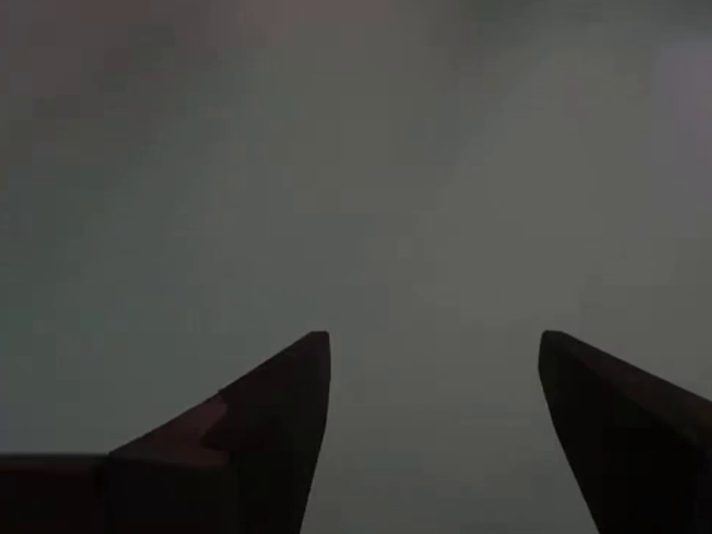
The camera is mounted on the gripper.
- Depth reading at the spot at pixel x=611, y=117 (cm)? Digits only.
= 26.4
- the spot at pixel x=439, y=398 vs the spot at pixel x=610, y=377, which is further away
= spot at pixel x=439, y=398
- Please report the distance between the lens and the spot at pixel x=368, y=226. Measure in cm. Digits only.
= 20.4
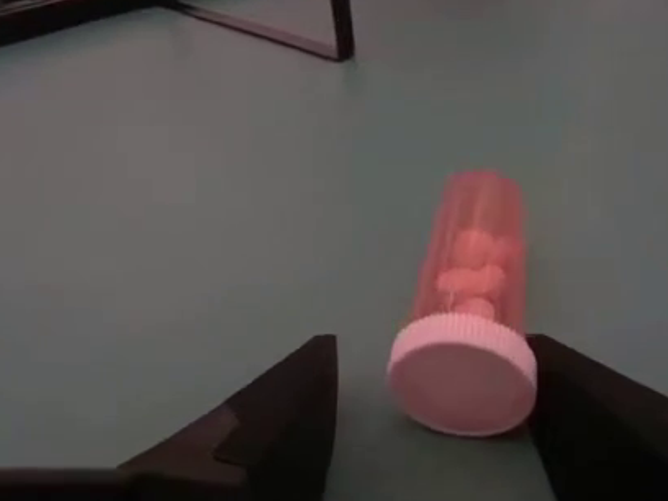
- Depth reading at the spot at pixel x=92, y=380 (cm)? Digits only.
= 12.9
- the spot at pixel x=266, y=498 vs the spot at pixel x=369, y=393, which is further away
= spot at pixel x=369, y=393
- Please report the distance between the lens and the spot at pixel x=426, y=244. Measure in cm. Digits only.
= 15.2
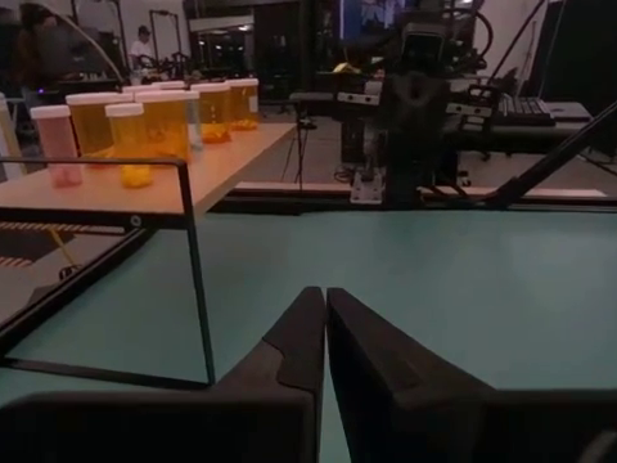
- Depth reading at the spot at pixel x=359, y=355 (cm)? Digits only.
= 7.4
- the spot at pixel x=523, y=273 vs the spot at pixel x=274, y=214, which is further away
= spot at pixel x=274, y=214
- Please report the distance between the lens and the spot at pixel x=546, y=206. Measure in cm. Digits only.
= 68.2
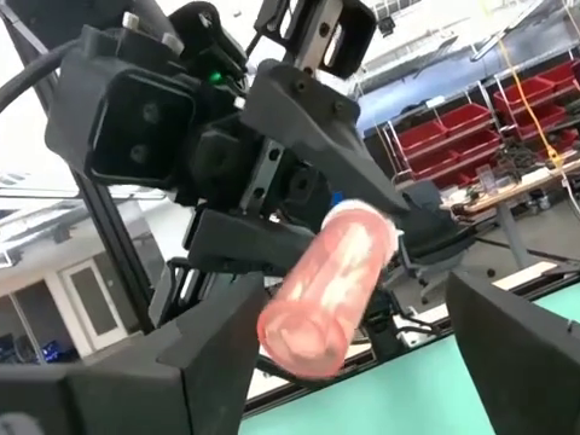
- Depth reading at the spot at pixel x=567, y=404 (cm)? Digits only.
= 5.9
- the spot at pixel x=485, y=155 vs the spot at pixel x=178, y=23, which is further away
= spot at pixel x=485, y=155
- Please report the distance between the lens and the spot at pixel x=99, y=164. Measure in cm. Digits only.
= 15.8
